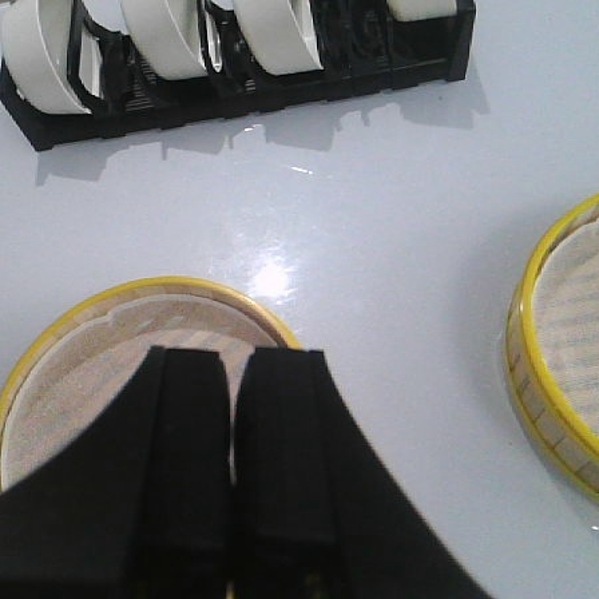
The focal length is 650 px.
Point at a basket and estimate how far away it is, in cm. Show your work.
Position in the image: (596, 345)
Opposite edges: (583, 202), (583, 491)
Span in pixels = 491 − 202 = 289 px
Real span ≈ 18.1 cm
Distance from the camera = focal length × real span / span in pixels = 650 × 18.1 / 289 = 40.7 cm
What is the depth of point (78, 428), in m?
0.46
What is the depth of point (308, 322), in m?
0.50
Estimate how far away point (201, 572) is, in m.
0.07
